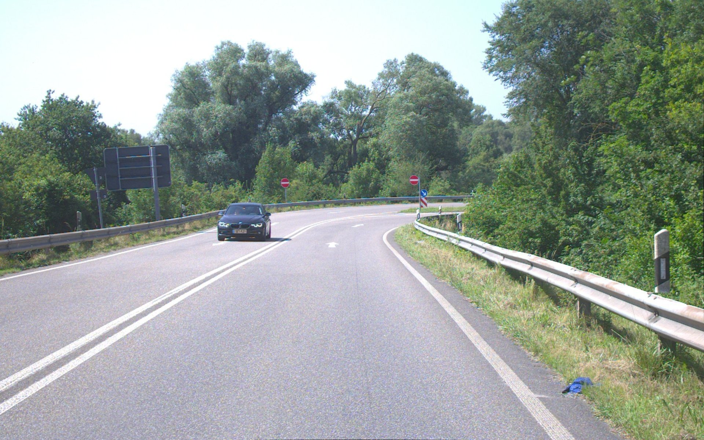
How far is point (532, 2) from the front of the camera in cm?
6976

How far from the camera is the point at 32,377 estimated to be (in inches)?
421

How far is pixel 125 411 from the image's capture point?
9.01 meters

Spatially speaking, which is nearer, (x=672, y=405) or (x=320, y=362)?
(x=672, y=405)

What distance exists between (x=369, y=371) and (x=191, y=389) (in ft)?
6.07

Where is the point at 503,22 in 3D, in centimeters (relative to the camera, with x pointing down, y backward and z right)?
(-1075, -7050, 862)

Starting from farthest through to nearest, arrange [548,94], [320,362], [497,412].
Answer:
[548,94], [320,362], [497,412]

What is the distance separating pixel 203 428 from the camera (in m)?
8.48

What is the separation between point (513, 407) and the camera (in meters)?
9.33

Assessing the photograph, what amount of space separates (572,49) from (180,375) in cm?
5979

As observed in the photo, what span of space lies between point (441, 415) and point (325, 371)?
2497 mm

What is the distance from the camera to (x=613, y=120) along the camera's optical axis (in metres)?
63.8

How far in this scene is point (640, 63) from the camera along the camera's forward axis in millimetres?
60850

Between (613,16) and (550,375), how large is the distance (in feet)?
195

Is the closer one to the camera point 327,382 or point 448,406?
point 448,406

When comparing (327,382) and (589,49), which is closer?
(327,382)

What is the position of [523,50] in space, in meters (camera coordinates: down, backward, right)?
(-9.31, -71.39, 9.89)

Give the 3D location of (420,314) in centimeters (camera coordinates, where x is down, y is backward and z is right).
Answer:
(130, -1655, 93)

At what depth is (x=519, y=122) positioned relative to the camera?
226 feet

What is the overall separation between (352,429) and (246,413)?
90 centimetres

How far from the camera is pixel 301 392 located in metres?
9.84

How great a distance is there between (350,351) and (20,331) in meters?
4.10

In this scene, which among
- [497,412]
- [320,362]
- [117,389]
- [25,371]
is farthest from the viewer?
[320,362]
